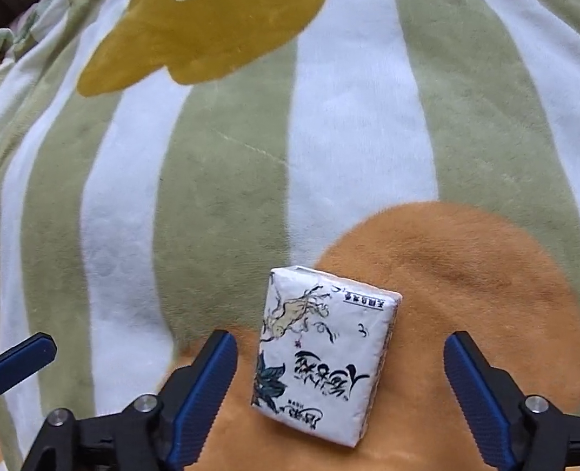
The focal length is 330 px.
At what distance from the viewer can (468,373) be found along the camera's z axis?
78 millimetres

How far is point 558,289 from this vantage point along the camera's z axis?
0.095 meters

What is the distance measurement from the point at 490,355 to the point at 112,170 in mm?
214

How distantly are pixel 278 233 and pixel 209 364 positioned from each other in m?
0.063

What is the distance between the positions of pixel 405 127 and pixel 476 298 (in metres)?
0.079

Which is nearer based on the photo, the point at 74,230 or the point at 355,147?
the point at 355,147

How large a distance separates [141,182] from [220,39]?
10.9 cm

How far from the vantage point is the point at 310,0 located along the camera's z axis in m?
0.174

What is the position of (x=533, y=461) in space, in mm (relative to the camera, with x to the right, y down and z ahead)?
(50, 48, 41)

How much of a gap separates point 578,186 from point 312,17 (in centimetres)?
17.5

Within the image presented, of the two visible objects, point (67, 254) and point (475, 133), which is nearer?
point (475, 133)

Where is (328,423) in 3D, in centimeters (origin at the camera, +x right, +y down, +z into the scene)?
(1.2, 6.4, 9.7)

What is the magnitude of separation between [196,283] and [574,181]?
0.179 meters

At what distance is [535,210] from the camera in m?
0.106

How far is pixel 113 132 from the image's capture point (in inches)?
7.31

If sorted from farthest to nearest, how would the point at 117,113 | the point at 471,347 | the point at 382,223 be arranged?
the point at 117,113 > the point at 382,223 > the point at 471,347

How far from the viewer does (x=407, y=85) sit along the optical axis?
5.47 inches

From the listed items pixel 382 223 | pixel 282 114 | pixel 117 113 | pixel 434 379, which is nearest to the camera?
pixel 434 379

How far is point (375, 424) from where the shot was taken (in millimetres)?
108

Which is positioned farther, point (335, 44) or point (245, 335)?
point (335, 44)

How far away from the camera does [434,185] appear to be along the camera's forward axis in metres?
0.122

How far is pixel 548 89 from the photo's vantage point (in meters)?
0.117

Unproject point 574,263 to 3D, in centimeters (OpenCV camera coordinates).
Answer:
(11.5, 1.1, 9.5)
